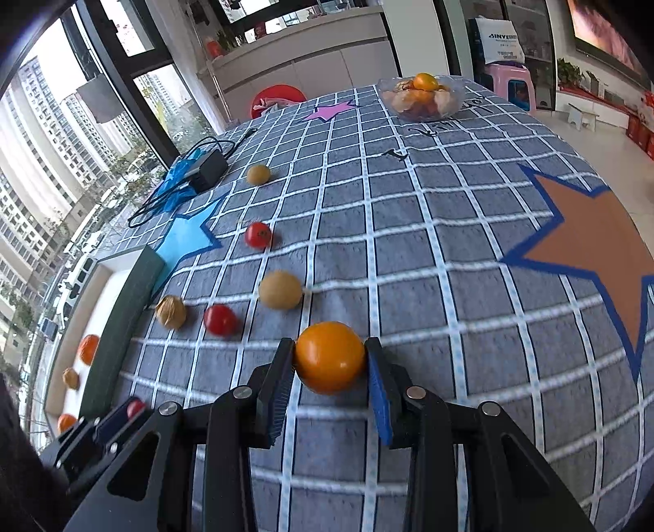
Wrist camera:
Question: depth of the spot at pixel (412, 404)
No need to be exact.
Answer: 7cm.

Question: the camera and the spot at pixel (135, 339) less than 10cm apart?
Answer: No.

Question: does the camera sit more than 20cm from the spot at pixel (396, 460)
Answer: No.

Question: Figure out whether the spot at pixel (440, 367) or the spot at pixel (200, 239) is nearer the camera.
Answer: The spot at pixel (440, 367).

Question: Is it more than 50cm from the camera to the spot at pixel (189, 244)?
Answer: No.

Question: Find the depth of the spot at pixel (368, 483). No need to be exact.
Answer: 9cm.

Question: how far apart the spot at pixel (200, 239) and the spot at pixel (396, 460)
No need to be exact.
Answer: 27cm.

